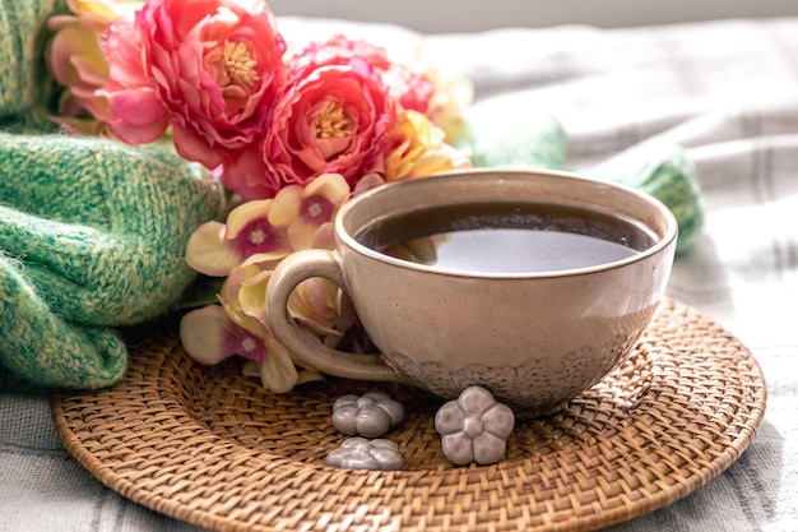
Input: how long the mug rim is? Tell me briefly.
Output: It's 5 inches long.
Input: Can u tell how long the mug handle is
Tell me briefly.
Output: About 2 inches, I think.
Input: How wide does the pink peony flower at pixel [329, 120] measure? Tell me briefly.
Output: Around 2 inches, I'd say.
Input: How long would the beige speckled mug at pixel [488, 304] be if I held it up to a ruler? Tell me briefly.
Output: 5 inches end to end.
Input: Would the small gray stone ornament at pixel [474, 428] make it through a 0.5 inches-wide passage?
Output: no
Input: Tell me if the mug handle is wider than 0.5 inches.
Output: yes
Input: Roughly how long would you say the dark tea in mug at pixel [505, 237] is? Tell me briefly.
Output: My estimate is 4 inches.
